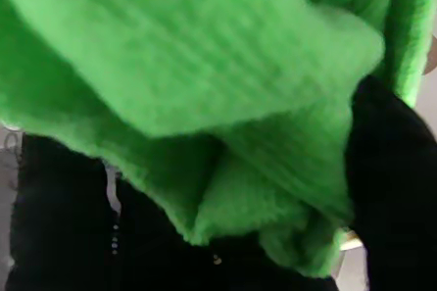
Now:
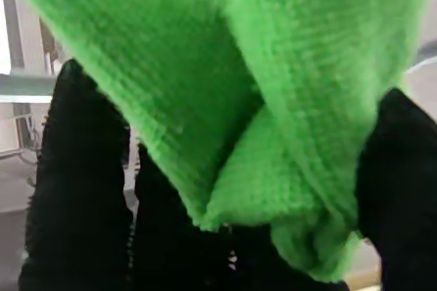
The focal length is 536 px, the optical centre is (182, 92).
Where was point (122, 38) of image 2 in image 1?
moved
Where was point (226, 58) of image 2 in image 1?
moved
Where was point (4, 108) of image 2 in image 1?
hidden
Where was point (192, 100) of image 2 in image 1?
moved
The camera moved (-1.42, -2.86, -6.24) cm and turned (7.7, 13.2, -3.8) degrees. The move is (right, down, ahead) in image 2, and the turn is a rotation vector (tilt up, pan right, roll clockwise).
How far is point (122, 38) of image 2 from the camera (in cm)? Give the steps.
In image 1: it moved, so can't triangulate
Depth ≈ 7.9 cm
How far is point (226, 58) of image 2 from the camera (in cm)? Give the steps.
In image 1: it moved, so can't triangulate
Depth ≈ 8.4 cm
